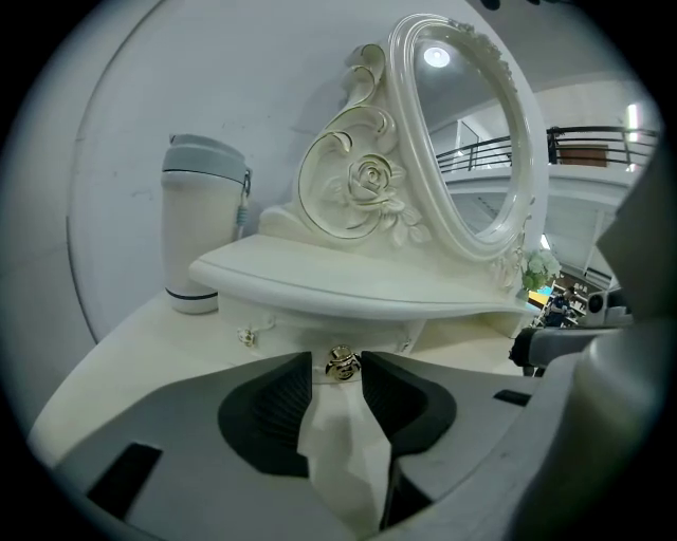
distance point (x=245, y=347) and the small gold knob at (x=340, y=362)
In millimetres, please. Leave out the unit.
67

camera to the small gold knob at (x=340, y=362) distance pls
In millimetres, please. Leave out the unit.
99

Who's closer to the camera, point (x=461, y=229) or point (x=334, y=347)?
point (x=334, y=347)

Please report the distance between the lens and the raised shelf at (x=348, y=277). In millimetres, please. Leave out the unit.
107

